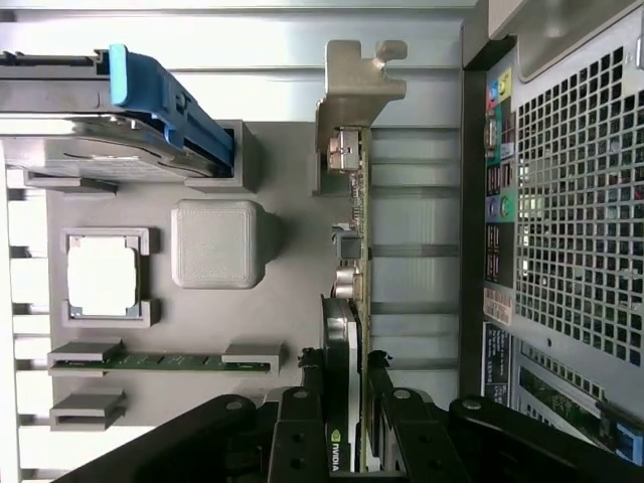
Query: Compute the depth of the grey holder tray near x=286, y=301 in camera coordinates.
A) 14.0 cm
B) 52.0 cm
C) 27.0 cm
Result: C)
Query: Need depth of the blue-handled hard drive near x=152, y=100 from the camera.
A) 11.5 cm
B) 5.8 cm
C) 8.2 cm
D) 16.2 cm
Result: A)
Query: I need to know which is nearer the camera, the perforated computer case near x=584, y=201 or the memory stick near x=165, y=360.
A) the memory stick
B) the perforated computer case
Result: B)
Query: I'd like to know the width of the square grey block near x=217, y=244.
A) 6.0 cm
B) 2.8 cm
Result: B)
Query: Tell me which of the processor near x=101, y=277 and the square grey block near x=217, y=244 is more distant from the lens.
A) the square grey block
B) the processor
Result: B)
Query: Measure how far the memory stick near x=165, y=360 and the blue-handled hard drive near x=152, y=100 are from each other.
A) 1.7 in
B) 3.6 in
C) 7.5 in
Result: C)
